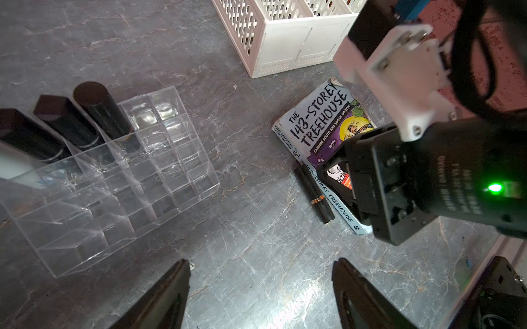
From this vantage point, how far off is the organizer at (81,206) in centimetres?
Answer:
The depth is 19.1 centimeters.
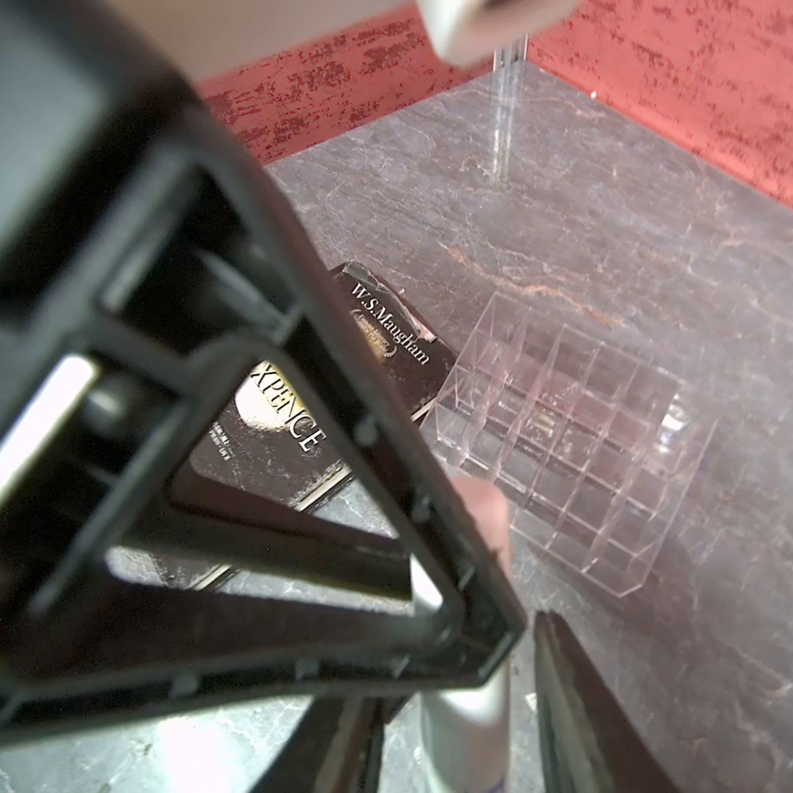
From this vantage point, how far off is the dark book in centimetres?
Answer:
The depth is 28.3 centimeters.
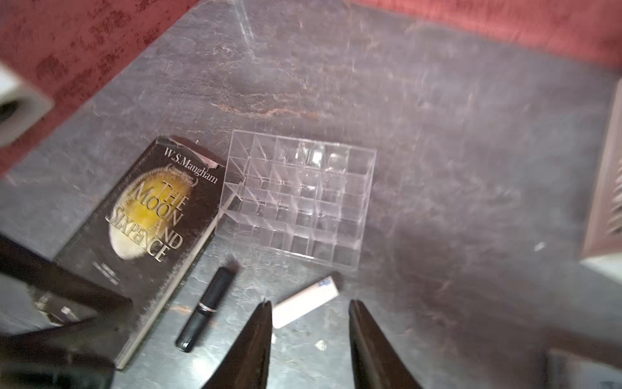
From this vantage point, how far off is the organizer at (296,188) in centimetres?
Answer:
The depth is 27.1 centimeters.
